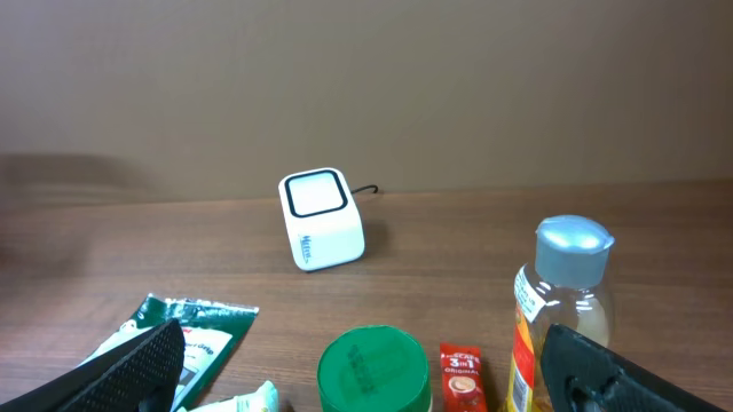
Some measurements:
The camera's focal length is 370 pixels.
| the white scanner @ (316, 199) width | 86mm |
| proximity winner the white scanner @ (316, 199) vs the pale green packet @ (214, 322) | the pale green packet |
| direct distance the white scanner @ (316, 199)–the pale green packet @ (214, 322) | 181mm |
